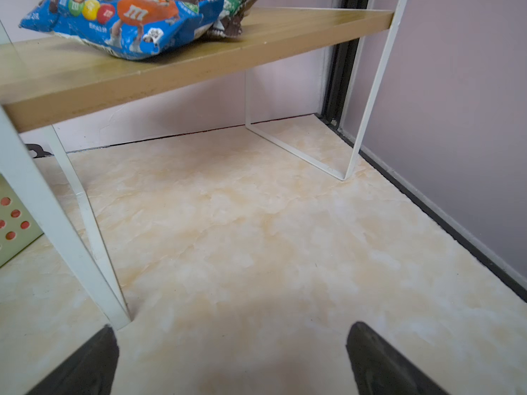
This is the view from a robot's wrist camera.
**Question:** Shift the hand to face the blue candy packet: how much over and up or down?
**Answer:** Left 4.6 cm and up 10.5 cm.

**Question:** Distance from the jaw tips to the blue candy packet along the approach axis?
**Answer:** 7.8 cm.

